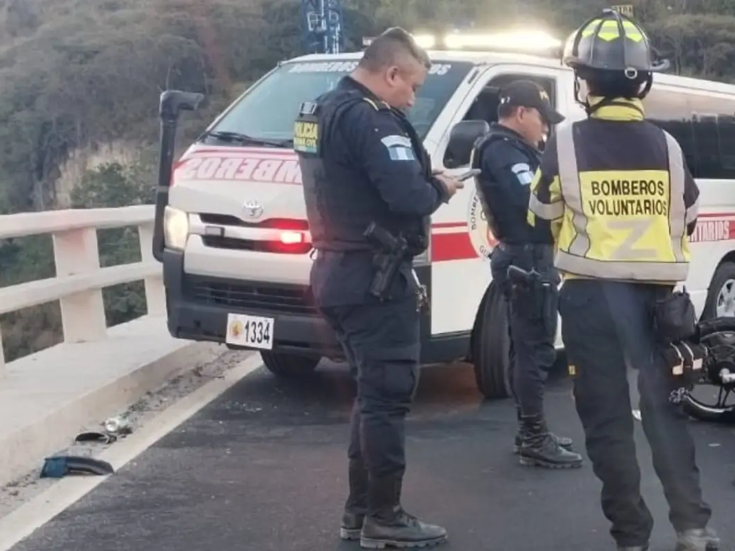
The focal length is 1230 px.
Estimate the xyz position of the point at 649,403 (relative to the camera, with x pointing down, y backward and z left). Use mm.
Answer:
(447, -4267, -979)

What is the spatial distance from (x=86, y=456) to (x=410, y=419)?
6.14 ft

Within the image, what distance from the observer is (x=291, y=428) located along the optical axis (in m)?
6.65

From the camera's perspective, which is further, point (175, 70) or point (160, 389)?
point (175, 70)

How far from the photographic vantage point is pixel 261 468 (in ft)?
19.1

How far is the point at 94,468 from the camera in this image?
5710 millimetres

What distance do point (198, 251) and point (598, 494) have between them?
278cm

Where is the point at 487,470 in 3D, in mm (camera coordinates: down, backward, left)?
(916, -5780, -564)

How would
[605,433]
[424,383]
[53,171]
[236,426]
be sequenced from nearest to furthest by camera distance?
[605,433]
[236,426]
[424,383]
[53,171]

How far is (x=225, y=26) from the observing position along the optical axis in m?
57.1

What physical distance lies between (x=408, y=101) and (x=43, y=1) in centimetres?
7474

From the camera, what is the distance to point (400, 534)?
4590mm

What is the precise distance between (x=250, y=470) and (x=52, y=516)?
3.43ft

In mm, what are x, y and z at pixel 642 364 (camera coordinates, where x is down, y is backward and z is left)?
(307, -4228, -947)

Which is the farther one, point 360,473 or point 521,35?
point 521,35

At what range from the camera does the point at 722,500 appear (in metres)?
5.22

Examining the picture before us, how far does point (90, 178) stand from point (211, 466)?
34133 millimetres

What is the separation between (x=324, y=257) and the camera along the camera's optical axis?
15.0ft

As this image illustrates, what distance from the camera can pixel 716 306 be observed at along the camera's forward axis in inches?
359

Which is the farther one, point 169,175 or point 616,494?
point 169,175

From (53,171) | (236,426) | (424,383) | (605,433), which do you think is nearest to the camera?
(605,433)

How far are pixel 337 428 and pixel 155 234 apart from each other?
1.90 metres

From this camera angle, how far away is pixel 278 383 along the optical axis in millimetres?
7861
